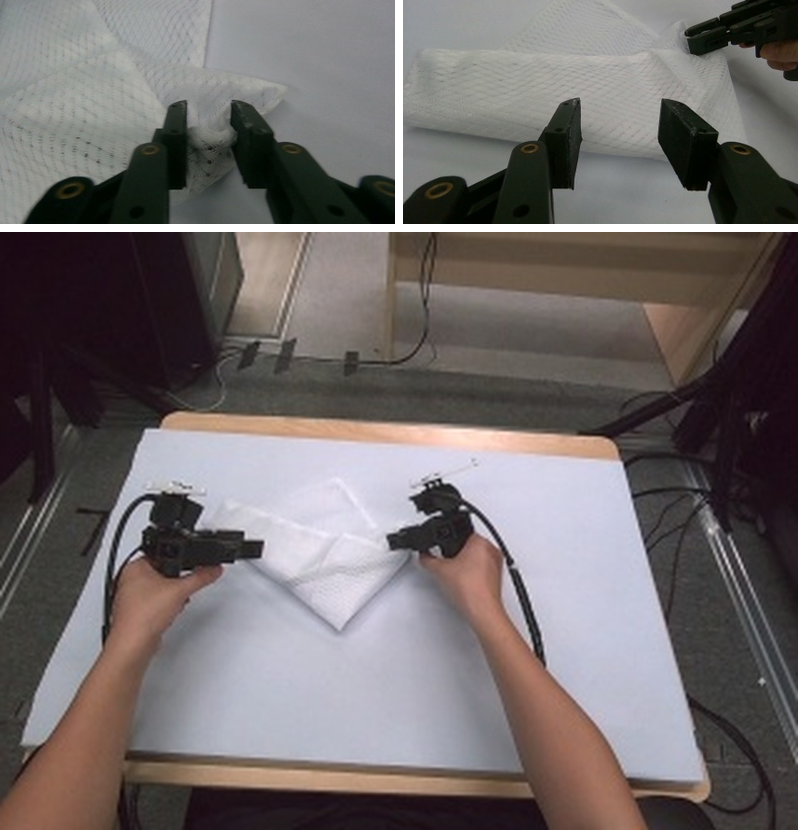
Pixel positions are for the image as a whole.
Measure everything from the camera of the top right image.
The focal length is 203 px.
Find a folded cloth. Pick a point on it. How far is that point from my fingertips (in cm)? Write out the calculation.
Where the fingertips would meet: at (617, 125), depth ≈ 11.4 cm
Folded cloth: at (542, 93), depth ≈ 16.2 cm
Ahead = object depth - fingertip depth = 16.2 - 11.4 = 4.8 cm
Right of the fingertips ≈ -5.6 cm
Down from the fingertips ≈ -2.2 cm
Total distance = √(ahead² + right² + down²) = √(4.8² + (-5.6)² + (-2.2)²) = 7.7 cm
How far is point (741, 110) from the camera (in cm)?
25.4
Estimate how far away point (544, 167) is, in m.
0.063
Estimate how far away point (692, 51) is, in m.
0.247
